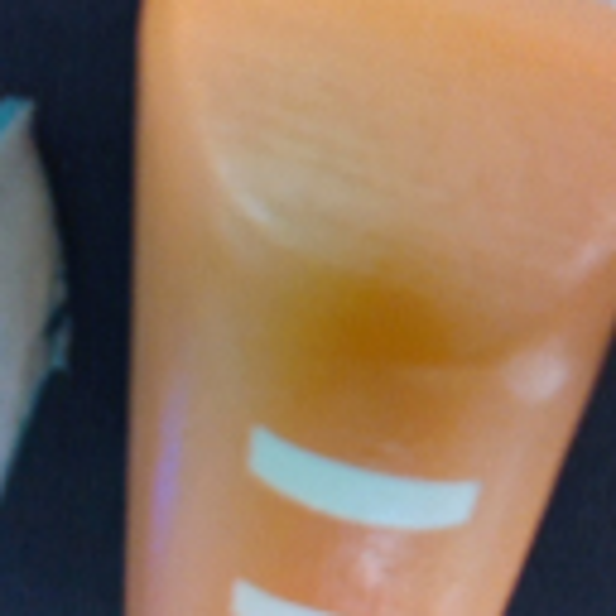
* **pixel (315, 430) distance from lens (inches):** 2.0
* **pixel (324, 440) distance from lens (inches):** 2.1
